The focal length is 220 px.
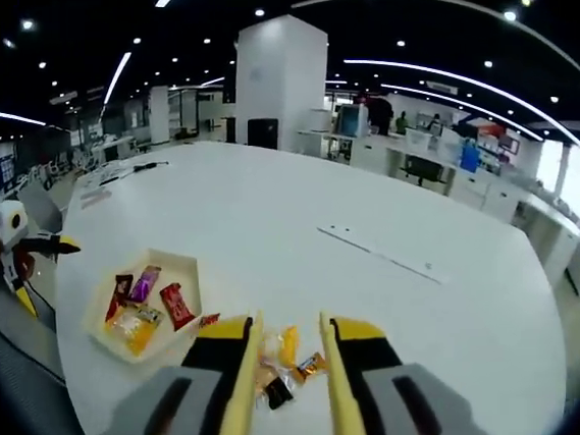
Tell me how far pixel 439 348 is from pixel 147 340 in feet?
1.312

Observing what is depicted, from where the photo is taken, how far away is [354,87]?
5626 millimetres

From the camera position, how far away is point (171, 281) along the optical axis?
0.301 meters

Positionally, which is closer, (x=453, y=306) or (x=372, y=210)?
(x=453, y=306)

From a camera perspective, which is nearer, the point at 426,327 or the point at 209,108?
the point at 426,327

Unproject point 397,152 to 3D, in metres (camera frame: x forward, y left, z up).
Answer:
(2.367, -1.338, 0.830)

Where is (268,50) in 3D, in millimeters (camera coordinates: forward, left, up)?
(2348, 309, 2377)

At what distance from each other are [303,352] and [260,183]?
593mm

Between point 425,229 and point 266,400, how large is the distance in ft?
1.761

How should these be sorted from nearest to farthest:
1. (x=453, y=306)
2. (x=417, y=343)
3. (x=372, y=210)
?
(x=417, y=343)
(x=453, y=306)
(x=372, y=210)

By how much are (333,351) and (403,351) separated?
0.224 metres

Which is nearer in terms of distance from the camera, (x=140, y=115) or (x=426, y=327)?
(x=426, y=327)

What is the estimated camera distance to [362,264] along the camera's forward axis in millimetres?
377

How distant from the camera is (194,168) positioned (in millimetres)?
919

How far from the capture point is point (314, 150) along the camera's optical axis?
328.0 cm

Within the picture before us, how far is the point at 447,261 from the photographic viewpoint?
375mm

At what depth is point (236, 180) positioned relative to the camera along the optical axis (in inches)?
29.63

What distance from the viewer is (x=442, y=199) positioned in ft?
2.360

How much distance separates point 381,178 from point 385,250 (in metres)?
0.557

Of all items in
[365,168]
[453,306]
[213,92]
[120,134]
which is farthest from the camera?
[213,92]

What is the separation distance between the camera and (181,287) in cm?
29.3

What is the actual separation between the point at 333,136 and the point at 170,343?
2490 millimetres

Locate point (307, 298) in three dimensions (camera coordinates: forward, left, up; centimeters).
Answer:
(30.3, -2.6, -12.1)
